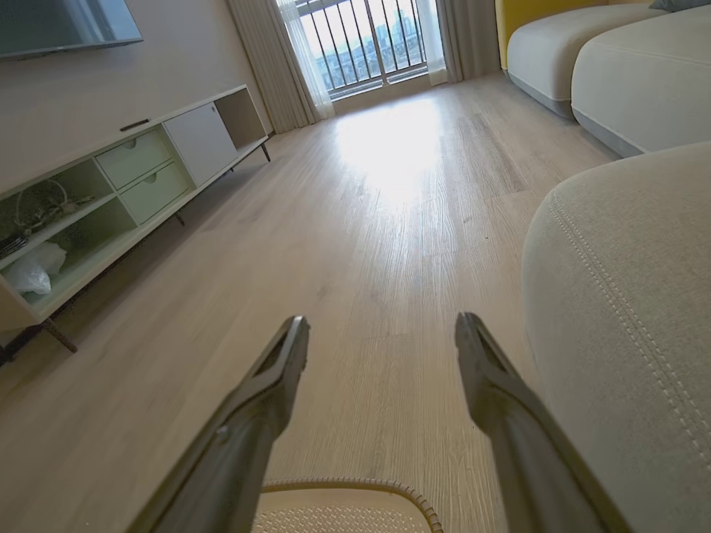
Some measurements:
[request] Does the low TV cabinet seen at (x=76, y=207) or the seat seen at (x=683, y=311) sit farther from the camera?
A. the low TV cabinet
B. the seat
[reply] A
[request] Quick one: the surface at (x=546, y=152) or the surface at (x=91, y=283), which is farther out from the camera?
A. the surface at (x=91, y=283)
B. the surface at (x=546, y=152)
[reply] A
[request] What's the distance to the surface at (x=86, y=246) from the camera position?
A. 0.69 meters
B. 1.45 meters
C. 3.03 meters
D. 6.34 meters
[reply] B
[request] Which is nearest the camera out of the surface at (x=449, y=455) and the surface at (x=435, y=211)?
A. the surface at (x=449, y=455)
B. the surface at (x=435, y=211)
[reply] A
[request] please estimate depth for the surface at (x=104, y=480)
A. 0.72 meters
B. 0.47 meters
[reply] A
[request] What's the camera depth reading for the surface at (x=58, y=417)?
A. 1.69 meters
B. 0.94 meters
[reply] B
[request] The seat seen at (x=683, y=311) from the surface at (x=91, y=283), distance?
A. 1.98 meters
B. 2.89 meters
[reply] A
[request] How distant is the surface at (x=435, y=211) from the low TV cabinet seen at (x=76, y=207)?
A. 0.59 meters
B. 1.26 meters
[reply] B
